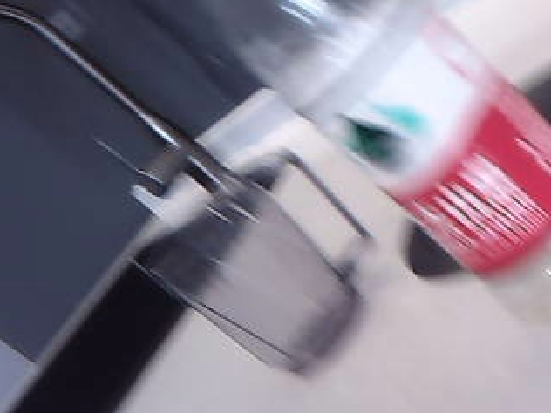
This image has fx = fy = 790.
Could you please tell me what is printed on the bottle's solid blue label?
The bottle's label is not solid blue but red and white, with a green design and some white lettering too blurred to read.
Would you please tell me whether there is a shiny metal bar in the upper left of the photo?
Yes, a shiny, curved metal bar comes in from the upper left.
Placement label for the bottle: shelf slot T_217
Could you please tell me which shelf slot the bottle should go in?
The bottle should go in shelf slot T_217.
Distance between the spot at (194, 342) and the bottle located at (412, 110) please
Roughly 47.4cm
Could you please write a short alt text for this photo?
A blurry, tilted view of a labelled bottle beside a see-through container with a handle on a pale surface.
